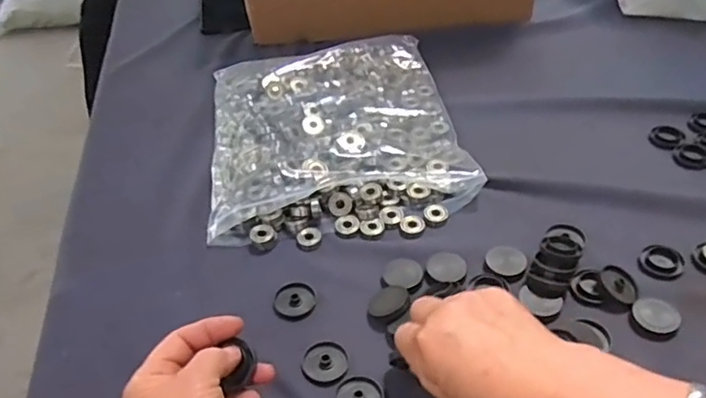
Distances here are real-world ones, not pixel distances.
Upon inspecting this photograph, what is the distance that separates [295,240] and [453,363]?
23.4 cm

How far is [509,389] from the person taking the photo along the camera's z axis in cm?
32.2

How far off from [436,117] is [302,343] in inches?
11.64

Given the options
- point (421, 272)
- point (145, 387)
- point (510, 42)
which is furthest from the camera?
point (510, 42)

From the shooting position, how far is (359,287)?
1.604 feet

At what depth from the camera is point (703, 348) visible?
1.399ft

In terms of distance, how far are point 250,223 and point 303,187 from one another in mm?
59

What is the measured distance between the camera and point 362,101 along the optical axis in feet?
2.15

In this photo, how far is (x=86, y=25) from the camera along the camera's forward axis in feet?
4.40

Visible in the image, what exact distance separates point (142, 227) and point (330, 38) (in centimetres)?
41.4

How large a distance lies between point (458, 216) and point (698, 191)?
222 millimetres

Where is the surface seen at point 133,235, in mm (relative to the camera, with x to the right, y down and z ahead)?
(-193, 33, 530)

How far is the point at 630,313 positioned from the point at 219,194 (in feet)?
1.19

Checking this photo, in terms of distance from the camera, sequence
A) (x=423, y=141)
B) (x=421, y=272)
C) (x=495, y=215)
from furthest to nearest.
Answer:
1. (x=423, y=141)
2. (x=495, y=215)
3. (x=421, y=272)

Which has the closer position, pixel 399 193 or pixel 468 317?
pixel 468 317

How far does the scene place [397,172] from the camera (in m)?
0.57

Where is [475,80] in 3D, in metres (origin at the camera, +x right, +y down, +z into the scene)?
(0.143, -0.139, 0.703)

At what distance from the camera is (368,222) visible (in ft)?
1.77

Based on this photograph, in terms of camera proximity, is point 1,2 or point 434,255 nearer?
point 434,255

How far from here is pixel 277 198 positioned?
1.798 feet

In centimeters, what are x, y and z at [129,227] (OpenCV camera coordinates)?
(-20.0, 2.5, 53.8)

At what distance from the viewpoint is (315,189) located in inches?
21.73
